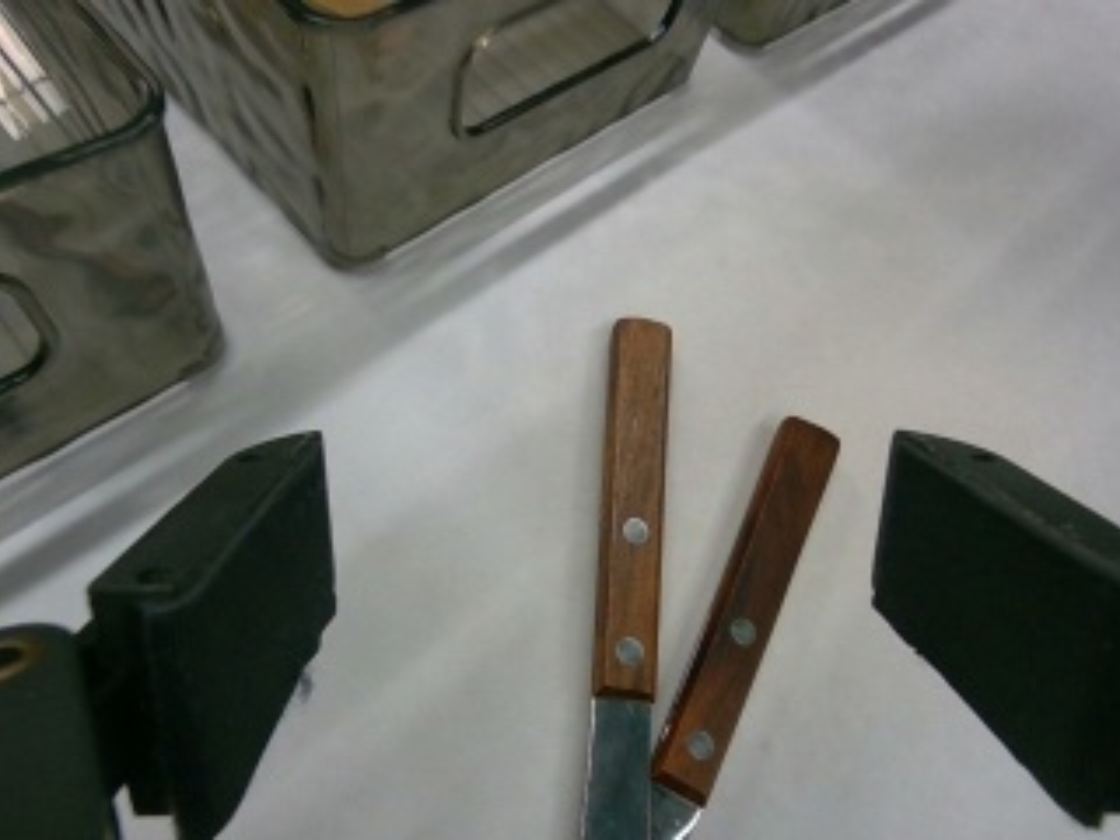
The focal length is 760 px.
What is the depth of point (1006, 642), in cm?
7.8
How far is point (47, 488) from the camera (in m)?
0.17
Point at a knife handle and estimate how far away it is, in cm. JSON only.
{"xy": [691, 743], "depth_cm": 15.9}
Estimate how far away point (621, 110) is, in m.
0.24
